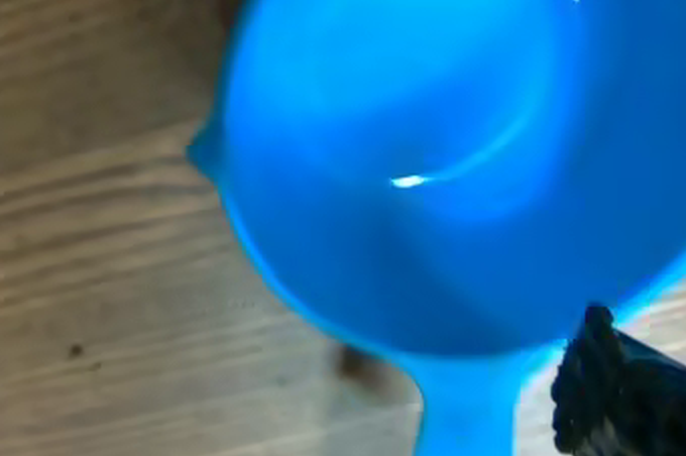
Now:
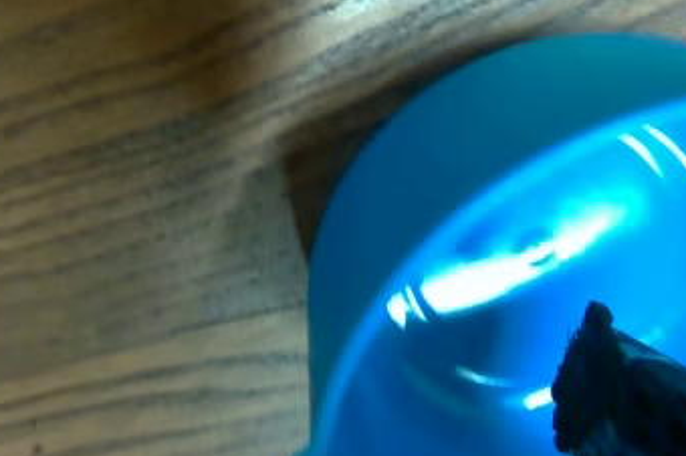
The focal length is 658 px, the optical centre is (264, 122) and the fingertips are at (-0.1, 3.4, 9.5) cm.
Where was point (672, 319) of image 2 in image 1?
[531, 107]
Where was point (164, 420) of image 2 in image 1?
[125, 213]
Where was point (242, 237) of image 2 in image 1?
[183, 49]
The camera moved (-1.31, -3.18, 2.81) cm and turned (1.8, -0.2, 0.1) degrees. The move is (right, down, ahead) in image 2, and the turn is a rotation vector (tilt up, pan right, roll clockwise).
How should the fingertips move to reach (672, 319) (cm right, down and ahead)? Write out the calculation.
Match in image 1: (531, 107)
Lens distortion: small
With the camera's turn undone = (531, 107) rotated by (-1.8, 0.2, -0.1) degrees = (534, 127)
Parallax in y = 127 - 319 = -192 px
Pixels from centre = 127 - 122 = 5 px
Depth = (focal length * move down - pixels from centre * move ahead) / parallax = (658 * (-3.18) - 5 * 2.81) / (-192) = (-2092.44 - 14.05) / (-192) = -2106.49 / (-192) = 11.0 cm
Right of the camera = (x - centre x) * depth / focal length = (672 - 264) * 11.0 / 658 = 6.8 cm
Down from the camera = (y - centre y) * depth / focal length = (319 - 122) * 11.0 / 658 = 3.3 cm
Offset = (right, down, depth) - fingertips = (6.8, 3.3, 11.0) - (-0.1, 3.4, 9.5) = (6.9, -0.1, 1.5) cm
Between the fingers? no
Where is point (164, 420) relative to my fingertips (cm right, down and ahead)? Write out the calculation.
Match in image 1: (125, 213)
Lens distortion: small
With the camera's turn undone = (125, 213) rotated by (-1.8, 0.2, -0.1) degrees = (127, 234)
Parallax in y = 234 - 420 = -186 px
Pixels from centre = 234 - 122 = 112 px
Depth = (focal length * move down - pixels from centre * move ahead) / parallax = (658 * (-3.18) - 112 * 2.81) / (-186) = (-2092.44 - 314.72) / (-186) = -2407.16 / (-186) = 12.9 cm
Right of the camera = (x - centre x) * depth / focal length = (164 - 264) * 12.9 / 658 = -2.0 cm
Down from the camera = (y - centre y) * depth / focal length = (420 - 122) * 12.9 / 658 = 5.8 cm
Offset = (right, down, depth) - fingertips = (-2.0, 5.8, 12.9) - (-0.1, 3.4, 9.5) = (-1.9, 2.4, 3.4) cm
Between the fingers? no
